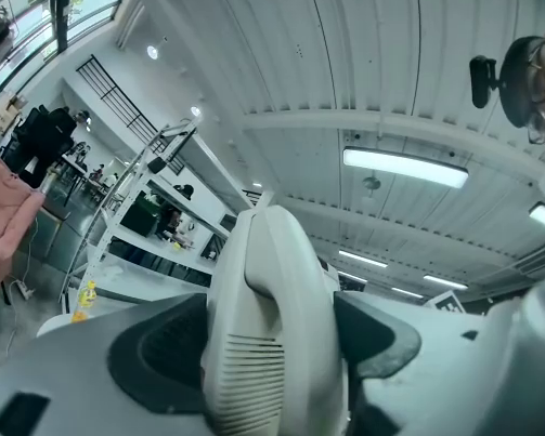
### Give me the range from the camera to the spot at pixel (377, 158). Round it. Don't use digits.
one hundred thirty-three centimetres

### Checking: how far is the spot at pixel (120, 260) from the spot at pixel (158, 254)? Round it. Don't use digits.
sixty-four centimetres

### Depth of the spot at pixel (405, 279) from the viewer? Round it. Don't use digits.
four hundred fifty-five centimetres

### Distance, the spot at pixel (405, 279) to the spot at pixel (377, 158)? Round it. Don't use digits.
five hundred fifty-two centimetres

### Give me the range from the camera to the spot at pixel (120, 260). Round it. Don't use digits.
one hundred twenty-two centimetres

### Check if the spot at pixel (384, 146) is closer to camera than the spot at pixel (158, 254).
no

